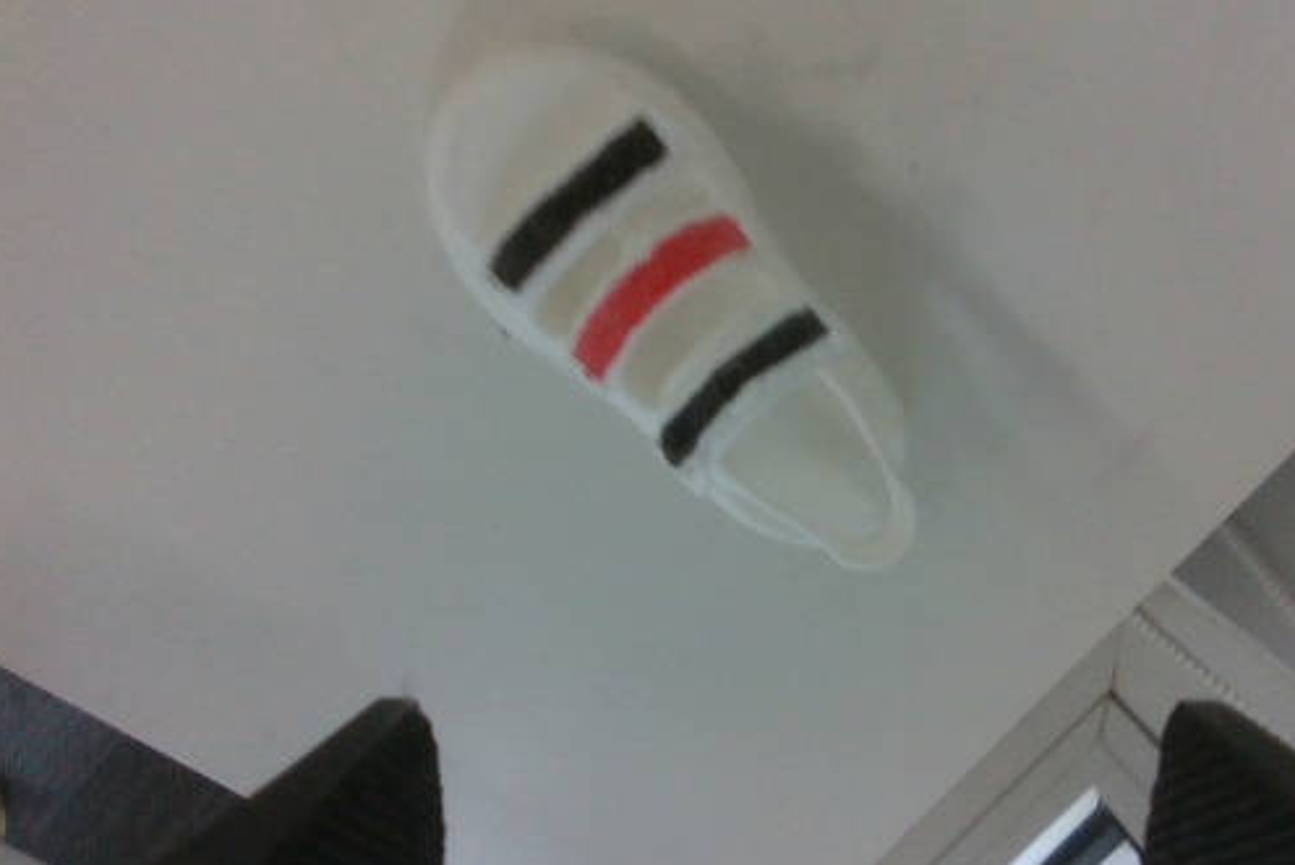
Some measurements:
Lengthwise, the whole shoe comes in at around 13.3 cm.
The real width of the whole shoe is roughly 4.7 cm.
